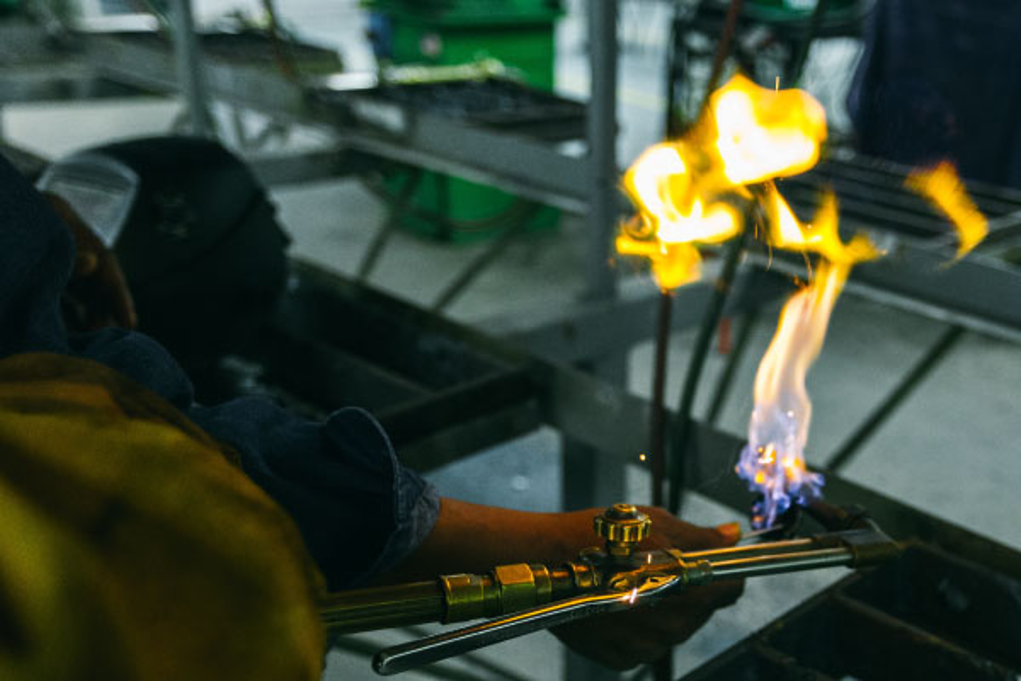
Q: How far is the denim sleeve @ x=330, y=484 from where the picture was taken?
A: 102.8 centimetres.
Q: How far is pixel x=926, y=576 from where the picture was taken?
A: 122.1 centimetres.
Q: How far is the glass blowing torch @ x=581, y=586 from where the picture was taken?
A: 94.0 centimetres.
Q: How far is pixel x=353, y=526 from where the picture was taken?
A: 102.2 centimetres.
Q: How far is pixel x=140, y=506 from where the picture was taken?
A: 72.7 centimetres.
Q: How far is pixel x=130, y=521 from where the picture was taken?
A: 72.2 centimetres.
